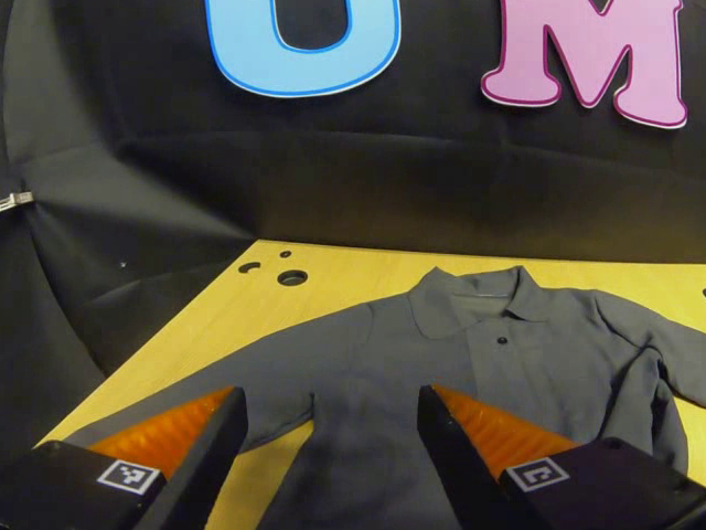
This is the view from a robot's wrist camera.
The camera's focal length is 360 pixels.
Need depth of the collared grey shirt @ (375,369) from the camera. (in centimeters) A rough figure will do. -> 40 centimeters
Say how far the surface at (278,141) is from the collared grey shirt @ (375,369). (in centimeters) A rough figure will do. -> 42 centimeters
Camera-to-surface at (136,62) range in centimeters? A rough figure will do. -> 45 centimeters
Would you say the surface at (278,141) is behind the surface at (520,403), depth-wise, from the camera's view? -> yes
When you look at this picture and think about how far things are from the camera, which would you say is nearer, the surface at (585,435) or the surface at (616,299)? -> the surface at (585,435)
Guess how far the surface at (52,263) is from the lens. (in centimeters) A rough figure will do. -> 55 centimeters
